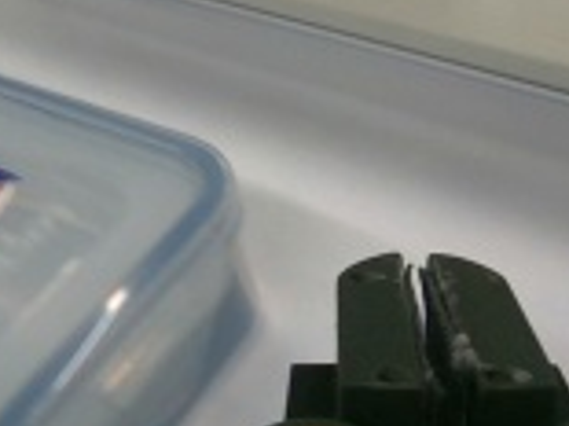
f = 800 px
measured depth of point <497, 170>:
0.226 metres
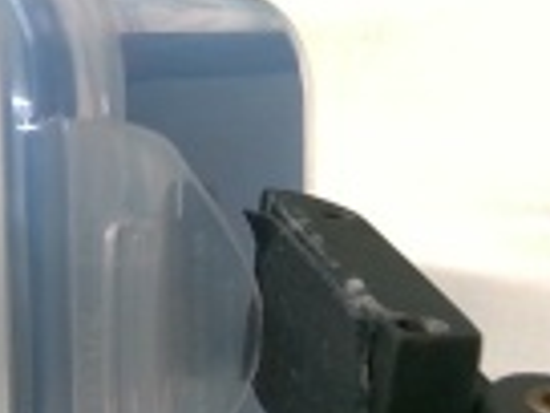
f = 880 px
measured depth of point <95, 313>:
0.093 metres
